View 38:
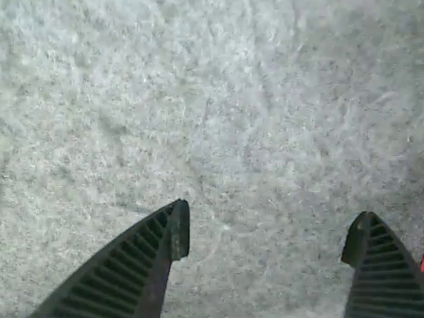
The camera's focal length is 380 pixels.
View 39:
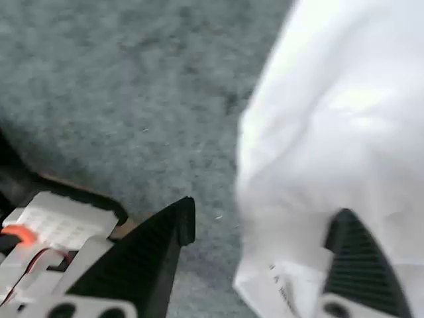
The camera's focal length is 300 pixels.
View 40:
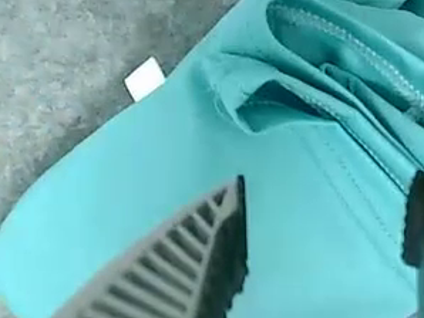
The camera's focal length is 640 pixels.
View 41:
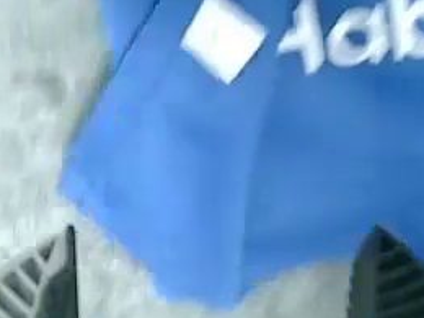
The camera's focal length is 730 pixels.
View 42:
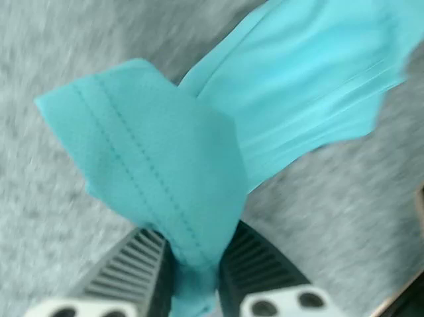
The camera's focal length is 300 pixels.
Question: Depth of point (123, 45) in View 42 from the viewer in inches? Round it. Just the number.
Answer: 9

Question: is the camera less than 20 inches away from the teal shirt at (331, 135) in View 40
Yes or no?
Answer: Yes

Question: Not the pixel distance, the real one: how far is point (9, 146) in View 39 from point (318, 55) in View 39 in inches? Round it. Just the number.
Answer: 7

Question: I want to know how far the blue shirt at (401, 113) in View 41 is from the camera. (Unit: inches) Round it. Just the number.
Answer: 9

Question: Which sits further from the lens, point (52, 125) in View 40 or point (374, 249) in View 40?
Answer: point (52, 125) in View 40

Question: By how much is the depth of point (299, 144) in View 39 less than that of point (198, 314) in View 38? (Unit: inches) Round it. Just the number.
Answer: 5

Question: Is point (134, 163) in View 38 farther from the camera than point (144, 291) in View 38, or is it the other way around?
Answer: point (134, 163) in View 38

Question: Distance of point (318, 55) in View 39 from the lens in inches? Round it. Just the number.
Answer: 5

